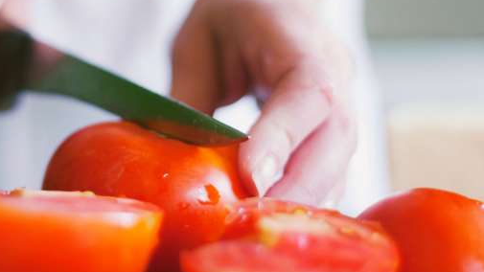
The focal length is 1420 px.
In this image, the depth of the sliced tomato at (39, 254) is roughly 40.5 centimetres.
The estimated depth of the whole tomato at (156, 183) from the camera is 45.7 centimetres.
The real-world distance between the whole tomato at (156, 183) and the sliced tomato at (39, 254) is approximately 6.5 centimetres.
